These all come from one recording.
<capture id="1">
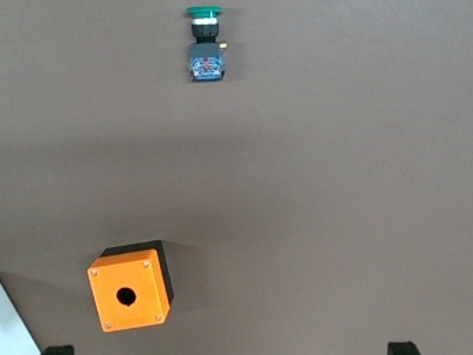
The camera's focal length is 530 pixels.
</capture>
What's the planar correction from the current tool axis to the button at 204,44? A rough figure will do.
Roughly 5 centimeters left and 14 centimeters up.
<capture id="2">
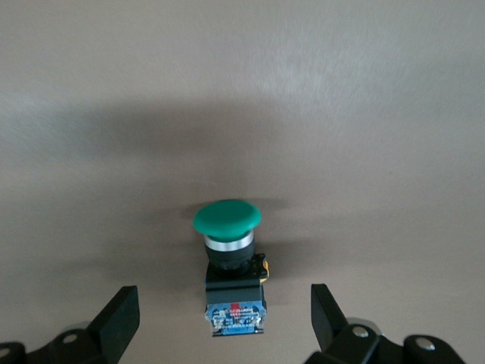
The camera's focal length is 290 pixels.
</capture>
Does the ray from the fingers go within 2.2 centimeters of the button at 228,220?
no
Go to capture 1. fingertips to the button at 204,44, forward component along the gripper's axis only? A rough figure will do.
It's 42 centimeters.
